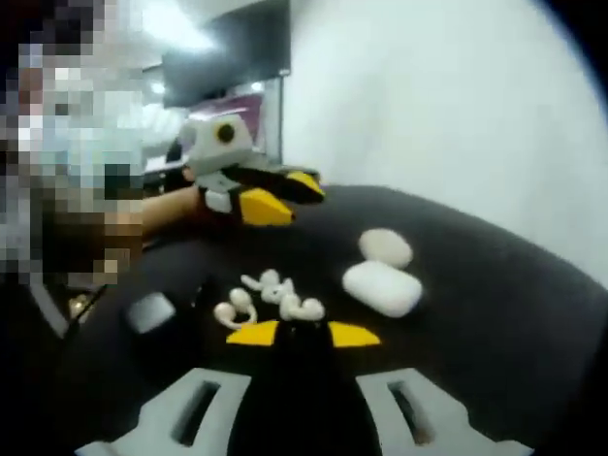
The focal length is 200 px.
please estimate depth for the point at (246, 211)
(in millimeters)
about 170mm

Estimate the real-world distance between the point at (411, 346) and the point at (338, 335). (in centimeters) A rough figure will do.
about 5cm

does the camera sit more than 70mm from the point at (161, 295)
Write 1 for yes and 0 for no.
1

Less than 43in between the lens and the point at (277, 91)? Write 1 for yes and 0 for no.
0

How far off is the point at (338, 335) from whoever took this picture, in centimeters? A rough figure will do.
about 9cm

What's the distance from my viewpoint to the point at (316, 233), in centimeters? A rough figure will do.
about 27cm

